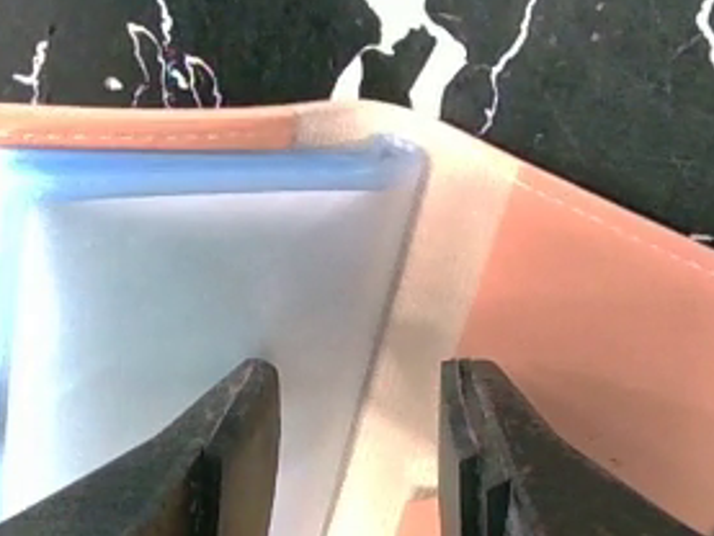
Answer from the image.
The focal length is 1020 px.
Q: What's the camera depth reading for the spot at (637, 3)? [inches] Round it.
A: Estimated at 5 inches.
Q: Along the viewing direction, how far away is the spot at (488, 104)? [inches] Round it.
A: Estimated at 6 inches.
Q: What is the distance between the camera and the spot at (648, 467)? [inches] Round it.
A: Roughly 6 inches.
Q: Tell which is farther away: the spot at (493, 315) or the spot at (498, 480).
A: The spot at (493, 315) is deeper.
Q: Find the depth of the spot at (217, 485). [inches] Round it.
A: Roughly 4 inches.
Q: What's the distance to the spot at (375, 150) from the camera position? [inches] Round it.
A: Depth: 6 inches.
